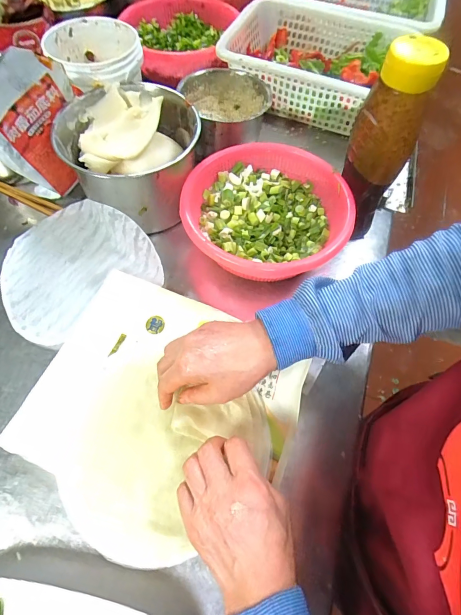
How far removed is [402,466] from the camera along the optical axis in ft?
0.896

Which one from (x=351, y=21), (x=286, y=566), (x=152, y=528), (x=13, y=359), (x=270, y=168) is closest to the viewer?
(x=286, y=566)

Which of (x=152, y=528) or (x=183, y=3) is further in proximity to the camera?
(x=183, y=3)

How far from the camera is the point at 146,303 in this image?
433 mm

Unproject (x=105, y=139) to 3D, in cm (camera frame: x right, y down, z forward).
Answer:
(-15.8, -21.3, 44.0)

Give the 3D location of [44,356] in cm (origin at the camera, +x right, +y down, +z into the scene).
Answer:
(-21.3, 5.6, 40.0)

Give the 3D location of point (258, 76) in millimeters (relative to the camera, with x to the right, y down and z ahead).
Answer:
(43, -354, 533)

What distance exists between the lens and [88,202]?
0.477m

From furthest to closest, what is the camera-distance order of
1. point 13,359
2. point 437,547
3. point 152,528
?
point 13,359 → point 152,528 → point 437,547

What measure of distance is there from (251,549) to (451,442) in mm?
161

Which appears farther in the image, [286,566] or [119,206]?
[119,206]

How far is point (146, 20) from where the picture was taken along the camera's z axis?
61.5 centimetres

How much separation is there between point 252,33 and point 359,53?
7.63 inches

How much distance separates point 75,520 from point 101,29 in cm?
62.1

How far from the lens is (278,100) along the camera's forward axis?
0.564 m

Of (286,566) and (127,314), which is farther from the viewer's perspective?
(127,314)

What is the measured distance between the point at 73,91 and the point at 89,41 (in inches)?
5.35

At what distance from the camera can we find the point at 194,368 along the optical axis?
0.295 m

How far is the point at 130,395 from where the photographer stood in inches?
14.82

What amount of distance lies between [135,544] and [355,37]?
32.90 inches

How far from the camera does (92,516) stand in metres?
0.313

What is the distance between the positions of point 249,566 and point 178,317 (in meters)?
0.258

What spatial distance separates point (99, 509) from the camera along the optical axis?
1.035 feet
